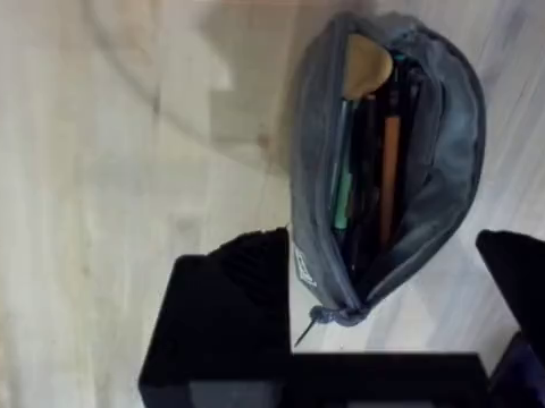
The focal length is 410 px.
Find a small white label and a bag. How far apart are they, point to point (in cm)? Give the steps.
Small white label: pixel (305, 277), depth ≈ 35.1 cm
Bag: pixel (446, 126), depth ≈ 25.8 cm
Difference across the image ≈ 13.9 cm
Depth difference = 35.1 - 25.8 = 9.3 cm
Straight-line distance = √(difference across the image² + depth difference²) = √(13.9² + 9.3²) = 16.7 cm
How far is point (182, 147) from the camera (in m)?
0.330
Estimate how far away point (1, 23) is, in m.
0.283
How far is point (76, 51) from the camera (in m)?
0.294
